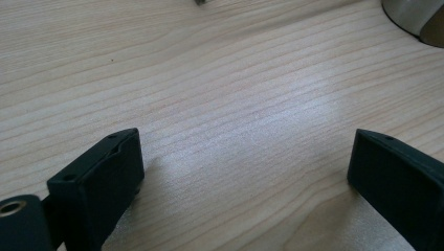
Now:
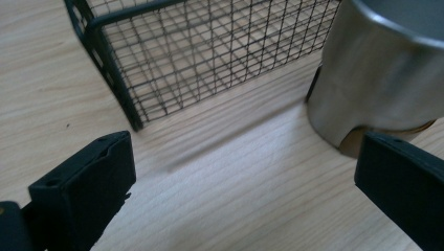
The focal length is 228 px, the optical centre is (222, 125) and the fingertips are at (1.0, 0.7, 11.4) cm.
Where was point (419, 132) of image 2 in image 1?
out of view
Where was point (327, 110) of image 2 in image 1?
out of view
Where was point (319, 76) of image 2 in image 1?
out of view
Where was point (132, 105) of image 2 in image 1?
out of view
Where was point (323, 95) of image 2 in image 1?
out of view
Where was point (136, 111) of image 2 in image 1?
out of view
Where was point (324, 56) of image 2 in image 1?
out of view
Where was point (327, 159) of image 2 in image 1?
[403, 44]
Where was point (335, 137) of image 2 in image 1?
[414, 25]
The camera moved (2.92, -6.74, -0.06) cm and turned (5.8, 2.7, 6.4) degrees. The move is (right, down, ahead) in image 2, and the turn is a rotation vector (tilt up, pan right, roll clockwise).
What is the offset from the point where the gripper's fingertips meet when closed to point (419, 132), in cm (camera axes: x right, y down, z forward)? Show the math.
Same point in image 1: out of view, so can't triangulate
Depth by eye ~ 12.0 cm
Right of the camera = (x - centre x) * depth / focal length = (419 - 222) * 12.0 / 228 = 10.4 cm
Down from the camera = (y - centre y) * depth / focal length = (132 - 125) * 12.0 / 228 = 0.4 cm
From the fingertips = (right, down, depth) - fingertips = (10.4, 0.4, 12.0) - (1.0, 0.7, 11.4) = (9.4, -0.3, 0.6) cm
If I closed now, would that point be between the fingertips? no
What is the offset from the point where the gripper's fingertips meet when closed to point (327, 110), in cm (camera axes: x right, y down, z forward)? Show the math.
Same point in image 1: out of view, so can't triangulate
Depth by eye ~ 13.5 cm
Right of the camera = (x - centre x) * depth / focal length = (327 - 222) * 13.5 / 228 = 6.2 cm
Down from the camera = (y - centre y) * depth / focal length = (110 - 125) * 13.5 / 228 = -0.9 cm
From the fingertips = (right, down, depth) - fingertips = (6.2, -0.9, 13.5) - (1.0, 0.7, 11.4) = (5.2, -1.6, 2.1) cm
If I closed now, would that point be between the fingertips? no
